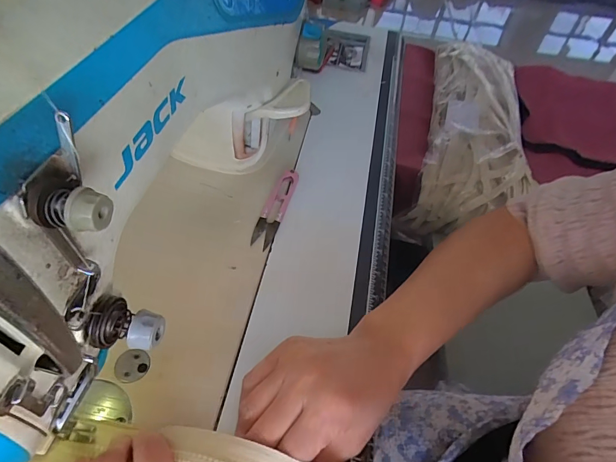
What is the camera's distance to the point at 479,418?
0.42 metres

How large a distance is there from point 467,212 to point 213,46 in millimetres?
565

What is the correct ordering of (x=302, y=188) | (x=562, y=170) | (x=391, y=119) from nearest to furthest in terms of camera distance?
(x=302, y=188), (x=391, y=119), (x=562, y=170)

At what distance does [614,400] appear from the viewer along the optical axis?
22.0cm

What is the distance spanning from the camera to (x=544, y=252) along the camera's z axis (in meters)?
0.33

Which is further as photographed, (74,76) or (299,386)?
(299,386)

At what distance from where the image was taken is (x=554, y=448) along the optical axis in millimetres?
234

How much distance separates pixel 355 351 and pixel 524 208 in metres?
0.21

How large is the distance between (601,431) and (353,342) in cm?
14.7

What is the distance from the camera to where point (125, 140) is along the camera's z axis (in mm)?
176

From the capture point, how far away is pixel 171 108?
0.21 meters

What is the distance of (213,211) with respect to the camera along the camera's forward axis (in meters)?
0.38

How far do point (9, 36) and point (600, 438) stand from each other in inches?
13.36

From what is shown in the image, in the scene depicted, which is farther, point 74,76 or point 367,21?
point 367,21

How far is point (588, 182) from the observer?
31.1cm

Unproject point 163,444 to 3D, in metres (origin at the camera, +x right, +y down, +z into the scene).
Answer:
(-0.083, 0.122, 0.223)

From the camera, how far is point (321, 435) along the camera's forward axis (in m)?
0.21

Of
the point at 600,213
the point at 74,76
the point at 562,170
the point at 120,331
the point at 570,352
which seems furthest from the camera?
the point at 562,170

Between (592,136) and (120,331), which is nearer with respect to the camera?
(120,331)

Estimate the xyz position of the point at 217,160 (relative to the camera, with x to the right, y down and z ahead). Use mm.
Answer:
(-96, -75, 411)

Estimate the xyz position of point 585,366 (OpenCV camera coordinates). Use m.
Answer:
(0.171, 0.083, 0.240)

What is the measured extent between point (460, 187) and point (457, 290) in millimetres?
407

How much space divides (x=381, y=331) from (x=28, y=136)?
23.2 centimetres
